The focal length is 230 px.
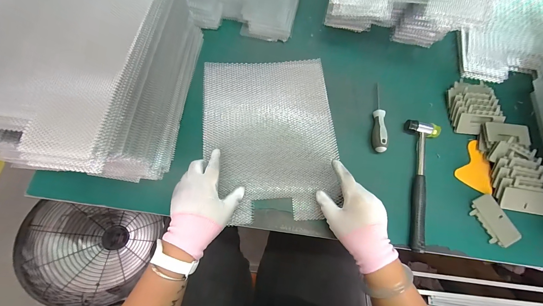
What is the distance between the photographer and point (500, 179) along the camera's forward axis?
429mm

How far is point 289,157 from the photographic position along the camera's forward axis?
17.59 inches

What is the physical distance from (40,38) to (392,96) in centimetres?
61.3

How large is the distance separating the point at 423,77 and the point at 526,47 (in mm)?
242

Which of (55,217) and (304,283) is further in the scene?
(55,217)

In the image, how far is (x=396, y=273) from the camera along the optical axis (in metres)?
0.340

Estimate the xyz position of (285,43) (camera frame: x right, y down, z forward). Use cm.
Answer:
(3.2, -24.9, 53.3)

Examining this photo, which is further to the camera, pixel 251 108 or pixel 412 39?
pixel 412 39

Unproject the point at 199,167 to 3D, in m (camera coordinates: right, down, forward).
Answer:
(-0.120, 0.024, 0.387)

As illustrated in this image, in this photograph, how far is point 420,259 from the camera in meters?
1.016

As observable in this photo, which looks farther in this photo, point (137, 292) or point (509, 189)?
point (509, 189)

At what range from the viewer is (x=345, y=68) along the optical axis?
1.710 feet

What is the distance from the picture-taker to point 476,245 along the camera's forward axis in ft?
1.359

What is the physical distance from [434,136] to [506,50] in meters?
0.281

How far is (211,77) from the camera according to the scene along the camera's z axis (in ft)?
1.545

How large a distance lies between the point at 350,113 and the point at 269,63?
20.3 centimetres

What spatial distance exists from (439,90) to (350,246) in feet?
1.306

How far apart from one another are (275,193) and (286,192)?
2.2cm

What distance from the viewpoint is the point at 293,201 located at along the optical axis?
0.424m

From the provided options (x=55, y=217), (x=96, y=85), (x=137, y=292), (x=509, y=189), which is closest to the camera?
(x=137, y=292)

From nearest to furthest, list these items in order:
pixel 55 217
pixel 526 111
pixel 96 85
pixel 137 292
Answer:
pixel 137 292 < pixel 96 85 < pixel 526 111 < pixel 55 217

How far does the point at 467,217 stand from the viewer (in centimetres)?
42.6

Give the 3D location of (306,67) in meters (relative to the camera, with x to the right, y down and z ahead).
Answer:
(0.074, -0.180, 0.495)
